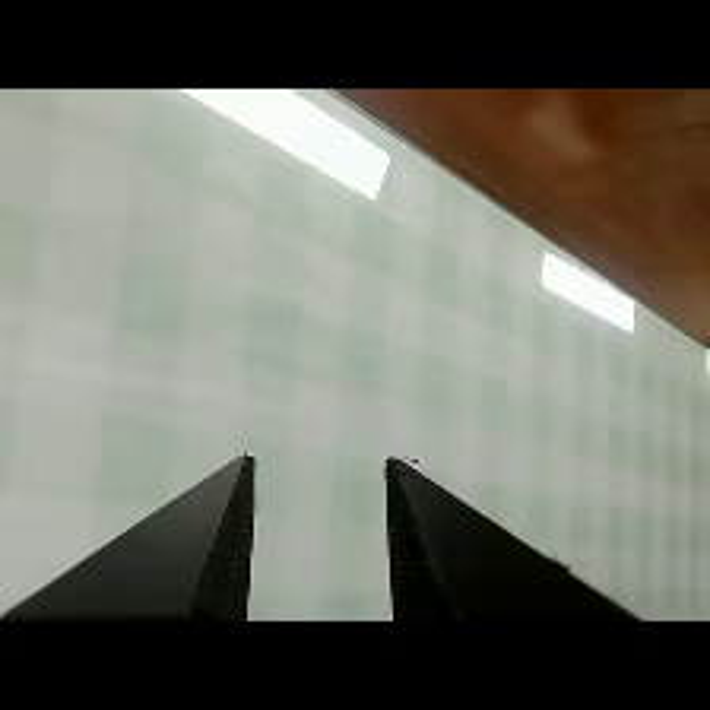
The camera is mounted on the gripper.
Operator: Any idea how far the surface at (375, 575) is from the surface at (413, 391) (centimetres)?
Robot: 12.2 centimetres
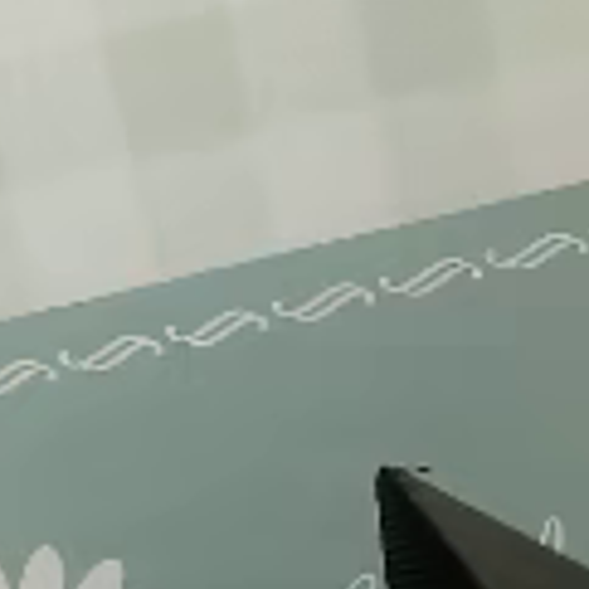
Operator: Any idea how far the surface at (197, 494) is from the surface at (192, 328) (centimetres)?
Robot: 5.4 centimetres
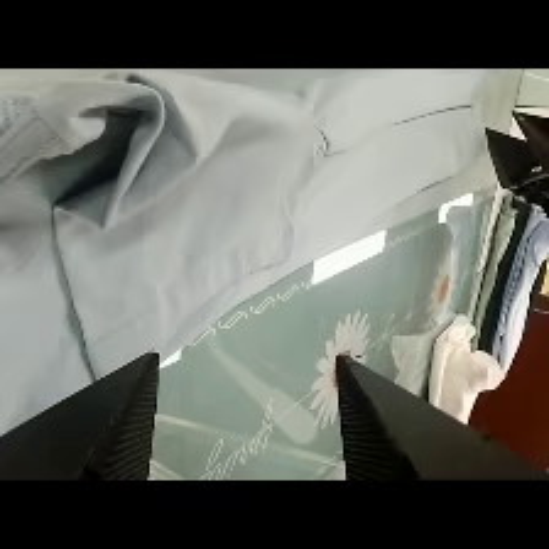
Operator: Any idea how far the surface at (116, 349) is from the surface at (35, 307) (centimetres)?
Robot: 5.4 centimetres
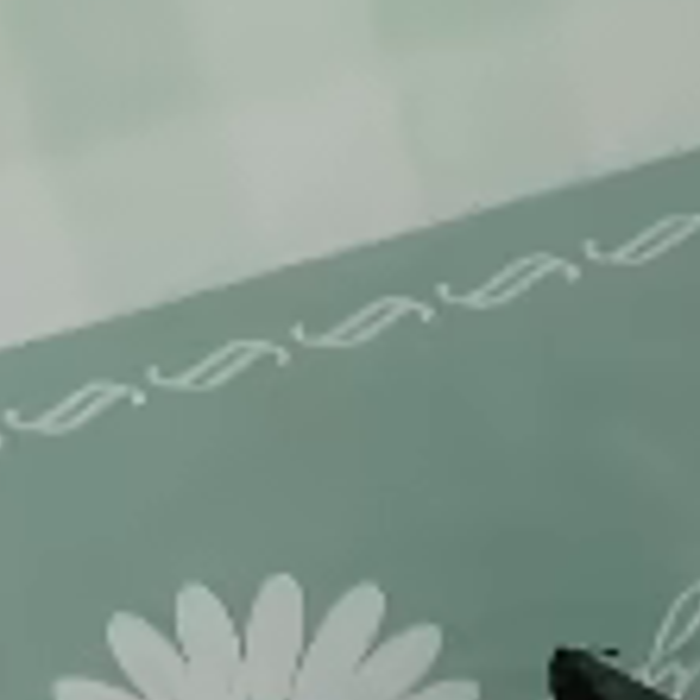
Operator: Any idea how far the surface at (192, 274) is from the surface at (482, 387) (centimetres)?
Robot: 7.4 centimetres
